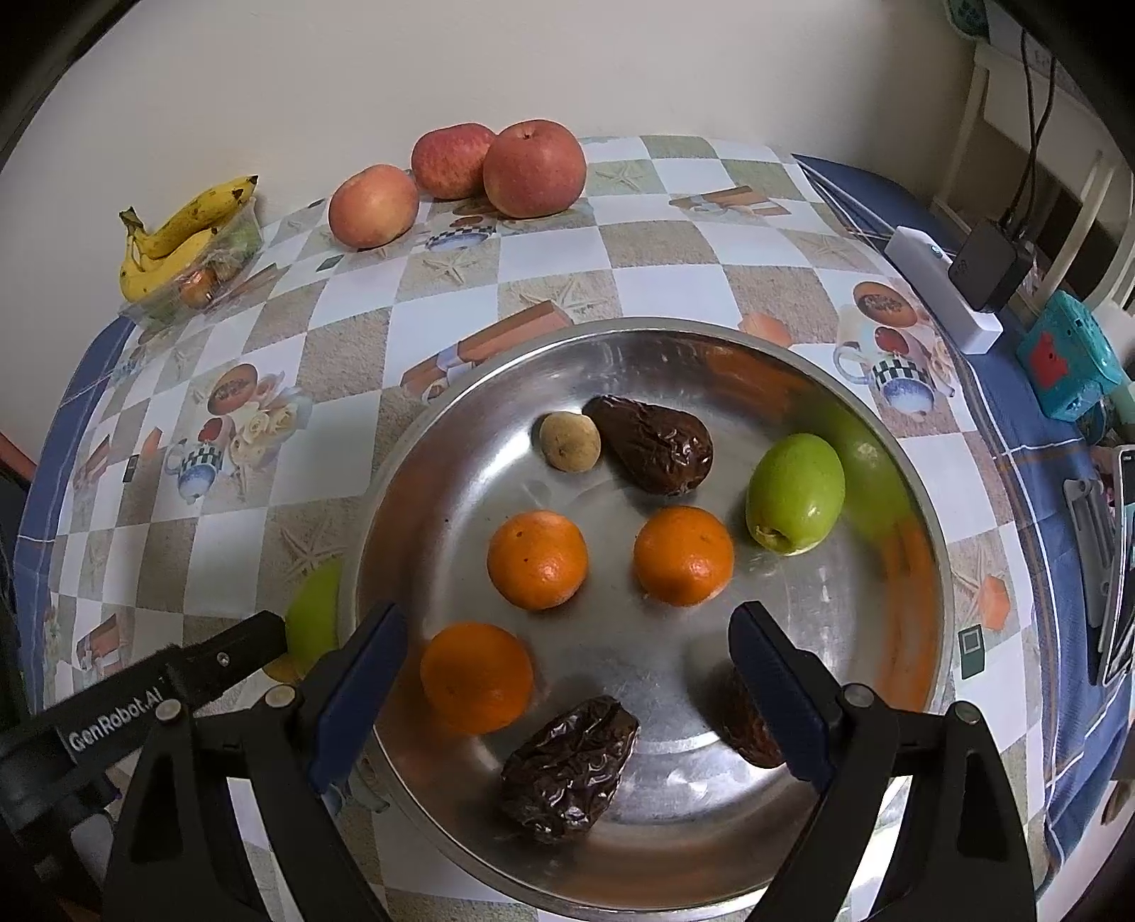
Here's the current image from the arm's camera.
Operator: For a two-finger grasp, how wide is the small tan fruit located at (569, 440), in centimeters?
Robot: 2.5
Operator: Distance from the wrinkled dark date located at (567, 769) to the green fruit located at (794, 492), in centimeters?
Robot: 11.7
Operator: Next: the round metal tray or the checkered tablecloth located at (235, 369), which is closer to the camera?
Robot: round metal tray
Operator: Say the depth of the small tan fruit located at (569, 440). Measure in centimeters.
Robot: 17.0
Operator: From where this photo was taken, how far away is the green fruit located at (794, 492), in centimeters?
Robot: 13.6
